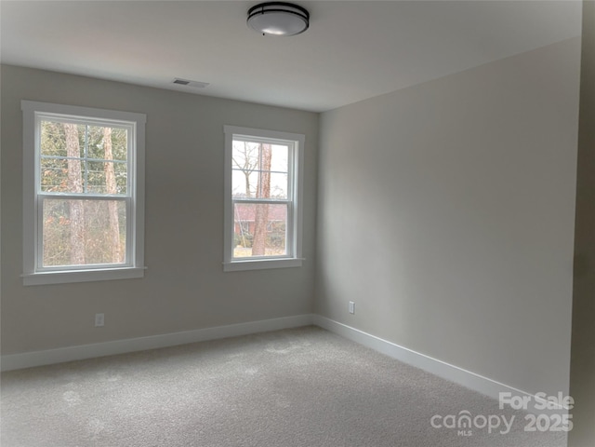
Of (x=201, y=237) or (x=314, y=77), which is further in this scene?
(x=201, y=237)

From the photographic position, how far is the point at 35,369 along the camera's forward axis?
12.1 ft

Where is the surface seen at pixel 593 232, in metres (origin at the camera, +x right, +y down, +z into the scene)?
(0.58, 0.02, 0.85)

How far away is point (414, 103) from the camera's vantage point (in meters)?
3.99

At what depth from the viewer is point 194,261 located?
4.53 m

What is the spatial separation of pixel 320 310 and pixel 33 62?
3792 millimetres

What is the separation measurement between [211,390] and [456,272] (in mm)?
2185

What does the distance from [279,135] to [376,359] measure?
2.64 meters

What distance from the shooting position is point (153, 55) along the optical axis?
3.27 m

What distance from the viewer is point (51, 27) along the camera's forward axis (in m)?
2.79

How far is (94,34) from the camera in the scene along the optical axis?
114 inches

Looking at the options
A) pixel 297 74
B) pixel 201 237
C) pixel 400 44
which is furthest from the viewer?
pixel 201 237

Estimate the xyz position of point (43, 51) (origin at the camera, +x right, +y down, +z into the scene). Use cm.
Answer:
(-190, -128, 325)

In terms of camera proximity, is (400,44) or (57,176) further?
(57,176)

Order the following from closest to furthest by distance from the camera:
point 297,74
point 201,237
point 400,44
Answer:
point 400,44, point 297,74, point 201,237

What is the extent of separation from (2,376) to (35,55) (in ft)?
8.38

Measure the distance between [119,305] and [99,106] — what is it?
6.10ft

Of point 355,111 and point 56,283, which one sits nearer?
point 56,283

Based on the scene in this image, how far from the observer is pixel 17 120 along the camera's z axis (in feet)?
11.9

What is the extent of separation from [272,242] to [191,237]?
103 cm

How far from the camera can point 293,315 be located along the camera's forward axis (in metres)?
5.19

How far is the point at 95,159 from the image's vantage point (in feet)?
13.2

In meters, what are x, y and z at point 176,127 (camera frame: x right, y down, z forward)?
(-1.21, -0.96, 4.36)
